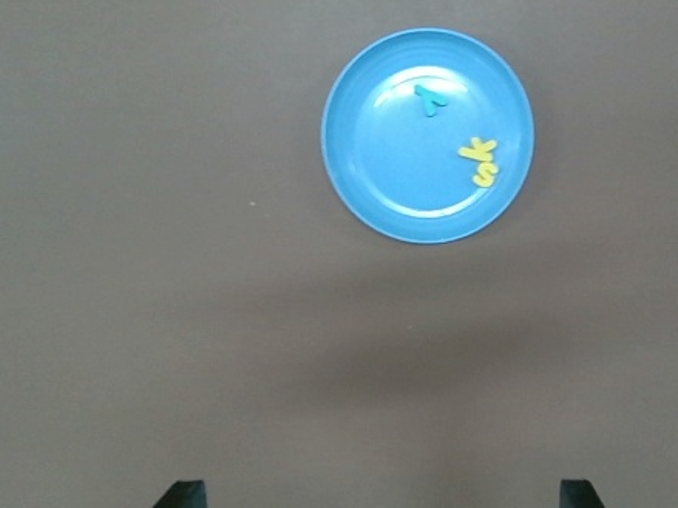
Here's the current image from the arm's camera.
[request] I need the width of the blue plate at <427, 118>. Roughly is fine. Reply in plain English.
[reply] The blue plate at <427, 118> is roughly 0.20 m across.
